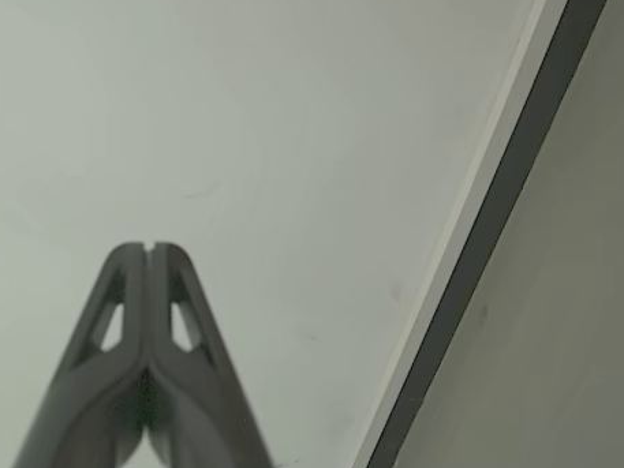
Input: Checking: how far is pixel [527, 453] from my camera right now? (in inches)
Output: About 31.1 inches.
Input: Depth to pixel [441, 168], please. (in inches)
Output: About 30.5 inches.
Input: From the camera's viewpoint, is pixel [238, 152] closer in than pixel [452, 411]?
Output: Yep.
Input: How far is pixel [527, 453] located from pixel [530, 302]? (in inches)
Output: About 6.4 inches.
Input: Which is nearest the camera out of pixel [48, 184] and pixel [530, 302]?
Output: Pixel [48, 184].
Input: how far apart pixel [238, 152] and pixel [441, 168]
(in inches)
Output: About 8.9 inches.
